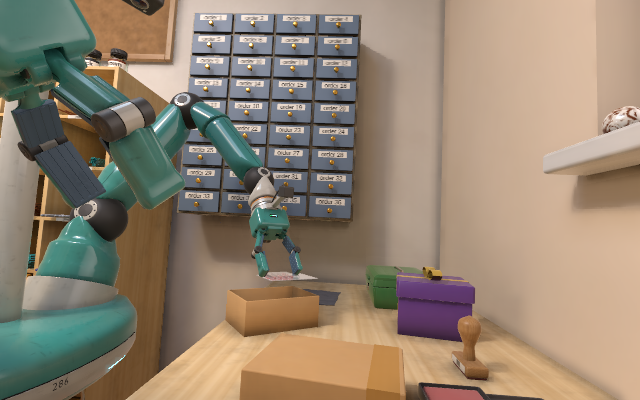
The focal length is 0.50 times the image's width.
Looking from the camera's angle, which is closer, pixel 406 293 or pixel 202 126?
pixel 406 293

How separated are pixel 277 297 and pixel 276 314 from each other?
0.390 ft

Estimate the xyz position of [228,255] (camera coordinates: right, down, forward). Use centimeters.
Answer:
(-33.4, 20.3, 120.8)

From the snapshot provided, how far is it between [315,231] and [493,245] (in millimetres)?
600

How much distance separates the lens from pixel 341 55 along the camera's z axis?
1.07 meters

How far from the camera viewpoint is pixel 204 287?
1203 millimetres

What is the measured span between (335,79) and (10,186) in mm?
861

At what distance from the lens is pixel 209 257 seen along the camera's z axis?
1211 mm

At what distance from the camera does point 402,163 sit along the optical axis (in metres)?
1.20

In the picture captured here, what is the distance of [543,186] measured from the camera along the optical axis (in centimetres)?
58.8

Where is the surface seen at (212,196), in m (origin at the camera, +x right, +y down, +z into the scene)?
(-0.343, -0.011, 1.056)

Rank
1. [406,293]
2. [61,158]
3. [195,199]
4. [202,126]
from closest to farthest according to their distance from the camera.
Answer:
[61,158] → [406,293] → [202,126] → [195,199]

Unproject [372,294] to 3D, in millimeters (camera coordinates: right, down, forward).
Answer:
(135, 243, 851)

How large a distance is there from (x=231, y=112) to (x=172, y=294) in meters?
0.69

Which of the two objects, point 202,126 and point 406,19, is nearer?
point 202,126

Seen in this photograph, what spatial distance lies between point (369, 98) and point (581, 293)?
92.4 centimetres

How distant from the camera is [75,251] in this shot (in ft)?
2.10

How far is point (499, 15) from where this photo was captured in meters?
0.79

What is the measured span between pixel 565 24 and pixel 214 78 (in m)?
0.93

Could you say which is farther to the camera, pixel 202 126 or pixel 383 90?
pixel 383 90

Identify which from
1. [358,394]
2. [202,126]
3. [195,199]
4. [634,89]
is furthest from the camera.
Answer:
[195,199]

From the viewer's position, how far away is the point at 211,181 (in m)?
1.06

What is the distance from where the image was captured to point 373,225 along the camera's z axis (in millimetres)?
1187
